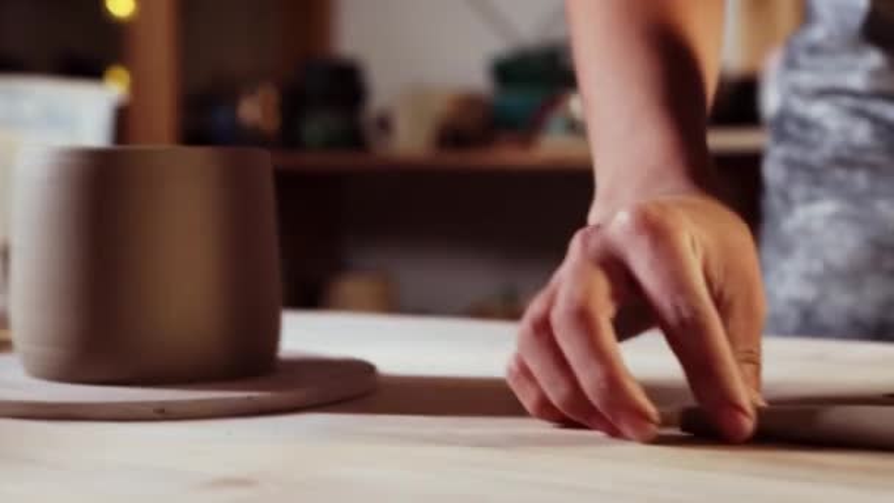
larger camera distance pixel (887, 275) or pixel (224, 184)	pixel (887, 275)
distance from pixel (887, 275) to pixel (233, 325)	57 centimetres
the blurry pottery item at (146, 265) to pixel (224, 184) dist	5 centimetres
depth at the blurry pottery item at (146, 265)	91 centimetres
